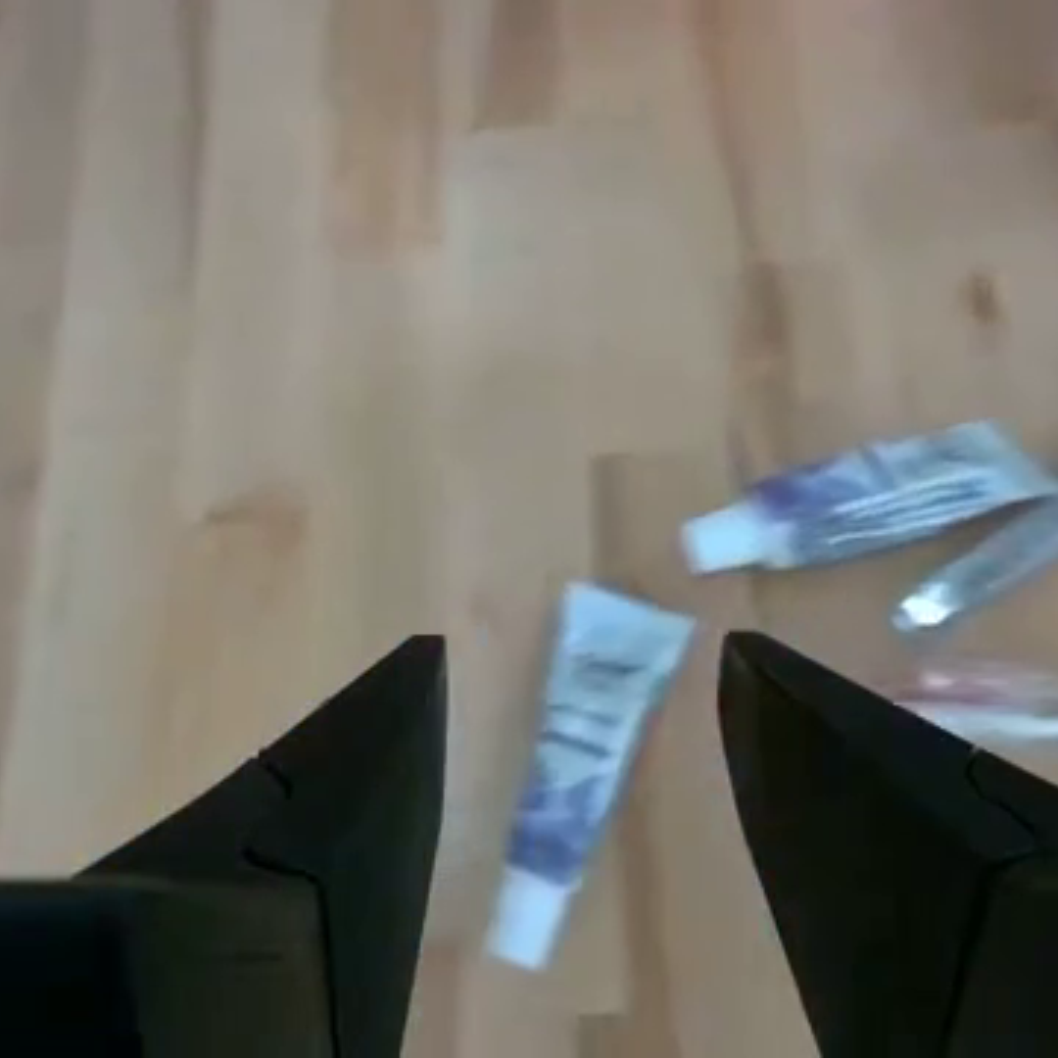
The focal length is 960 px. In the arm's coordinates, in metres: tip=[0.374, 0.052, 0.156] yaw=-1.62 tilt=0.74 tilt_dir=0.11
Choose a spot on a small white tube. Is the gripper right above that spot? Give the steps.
Small white tube: at (580, 756)
Going straight down, the gripper lands at: (634, 808)
Error right in the picture: about -0.014 m
Error up in the picture: about 0.012 m
Picture right, in the arm's axes = (cos(yaw), sin(yaw)) = (cos(-1.62), sin(-1.62)) = (-0.049, -0.999)
Picture up, in the arm's axes = (-sin(yaw), cos(yaw)) = (0.999, -0.049)
Move = error right * picture right + error up * picture up = -0.014 * (-0.049, -0.999) + 0.012 * (0.999, -0.049) = (0.013, 0.013) m
Target = tip + move = (0.374, 0.052) + (0.013, 0.013) = (0.387, 0.065) m
Length of the move = sqrt(0.013^2 + 0.013^2) = 0.018 m
Lined up (within 0.02 m)? 0.018 < 0.02, so yes
